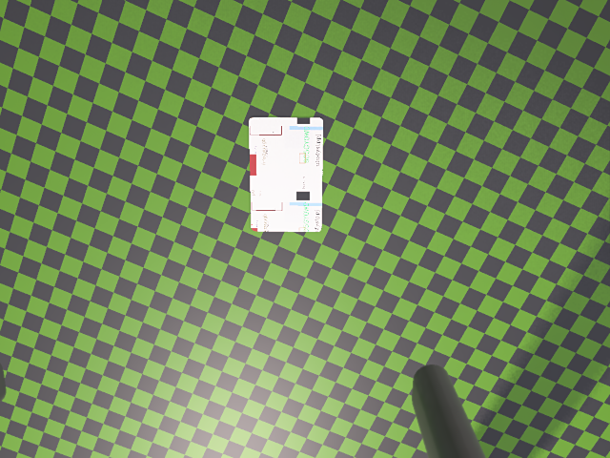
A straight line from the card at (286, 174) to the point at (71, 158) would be 16.1 centimetres long.
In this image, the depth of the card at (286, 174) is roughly 41.1 centimetres.
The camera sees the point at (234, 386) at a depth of 46.3 centimetres.
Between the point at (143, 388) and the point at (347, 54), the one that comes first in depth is the point at (347, 54).
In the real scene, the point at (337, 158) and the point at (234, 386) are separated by 21.0 centimetres, point to point.
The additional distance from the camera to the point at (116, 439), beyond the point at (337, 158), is 7.3 centimetres.
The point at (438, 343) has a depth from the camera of 44.7 centimetres.
